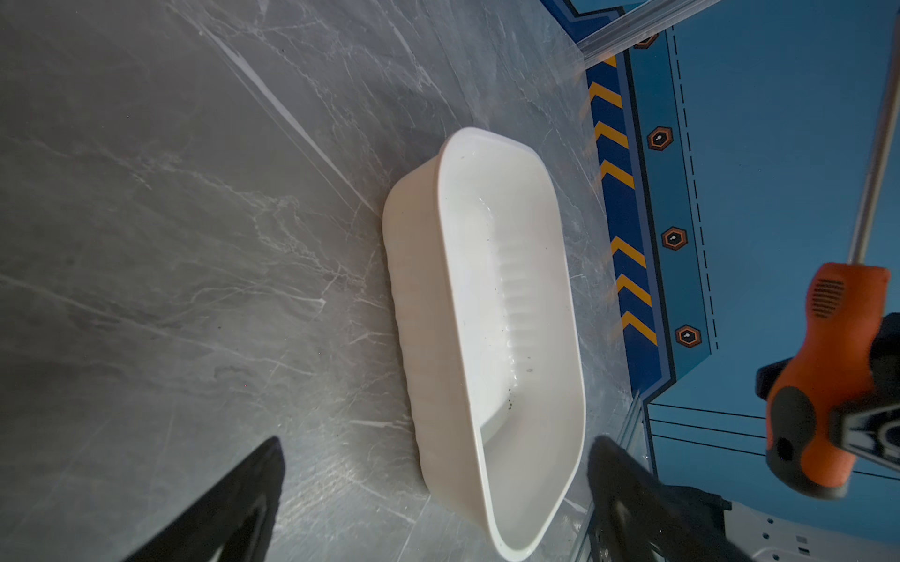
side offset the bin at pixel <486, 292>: 0.046 m to the right.
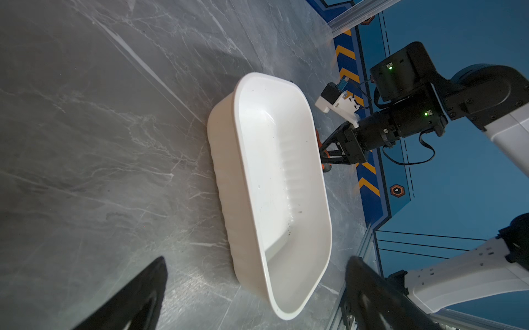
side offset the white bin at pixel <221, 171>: 0.038 m to the left.
